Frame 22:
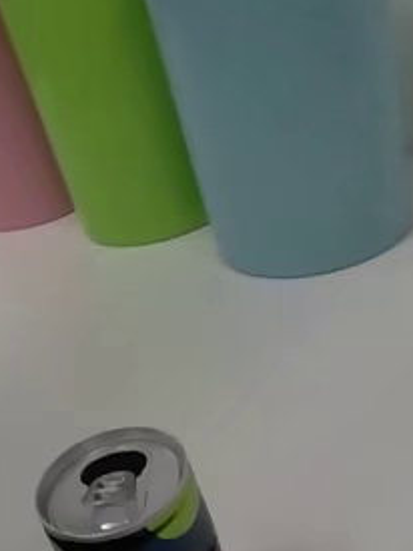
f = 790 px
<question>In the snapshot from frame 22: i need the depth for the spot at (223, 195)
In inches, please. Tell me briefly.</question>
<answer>It's roughly 21.7 inches from the lens.</answer>
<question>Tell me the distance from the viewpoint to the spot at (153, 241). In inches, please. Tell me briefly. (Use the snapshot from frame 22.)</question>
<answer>Depth: 26.0 inches.</answer>
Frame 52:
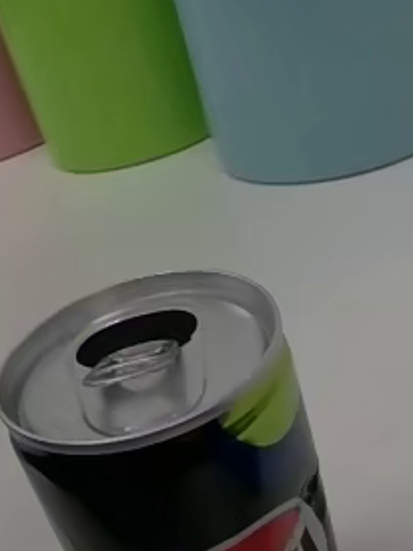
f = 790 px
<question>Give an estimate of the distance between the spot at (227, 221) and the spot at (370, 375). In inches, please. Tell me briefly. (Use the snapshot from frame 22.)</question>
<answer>My estimate is 6.9 inches.</answer>
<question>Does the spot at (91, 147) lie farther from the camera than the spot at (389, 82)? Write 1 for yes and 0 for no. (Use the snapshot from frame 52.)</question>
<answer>1</answer>
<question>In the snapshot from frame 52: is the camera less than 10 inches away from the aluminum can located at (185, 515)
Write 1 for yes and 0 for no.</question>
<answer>1</answer>
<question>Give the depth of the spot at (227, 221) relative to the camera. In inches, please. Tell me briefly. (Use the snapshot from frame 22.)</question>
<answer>The spot at (227, 221) sits about 22.2 inches away.</answer>
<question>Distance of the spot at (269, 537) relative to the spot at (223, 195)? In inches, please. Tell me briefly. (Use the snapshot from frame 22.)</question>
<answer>Somewhere around 10.5 inches.</answer>
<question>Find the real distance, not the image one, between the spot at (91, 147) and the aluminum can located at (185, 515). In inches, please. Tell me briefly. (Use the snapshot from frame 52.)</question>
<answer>Around 17.8 inches.</answer>
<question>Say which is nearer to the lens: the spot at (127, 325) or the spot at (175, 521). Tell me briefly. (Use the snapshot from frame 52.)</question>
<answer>The spot at (175, 521) is in front.</answer>
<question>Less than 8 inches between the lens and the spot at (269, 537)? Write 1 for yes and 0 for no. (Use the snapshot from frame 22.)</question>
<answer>0</answer>
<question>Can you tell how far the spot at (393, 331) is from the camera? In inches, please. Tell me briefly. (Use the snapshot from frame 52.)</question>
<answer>It's about 11.9 inches away.</answer>
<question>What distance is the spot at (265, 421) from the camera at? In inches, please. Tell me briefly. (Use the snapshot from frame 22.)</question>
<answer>The spot at (265, 421) sits about 16.6 inches away.</answer>
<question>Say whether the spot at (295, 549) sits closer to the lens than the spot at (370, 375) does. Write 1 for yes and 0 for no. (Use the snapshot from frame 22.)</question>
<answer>1</answer>
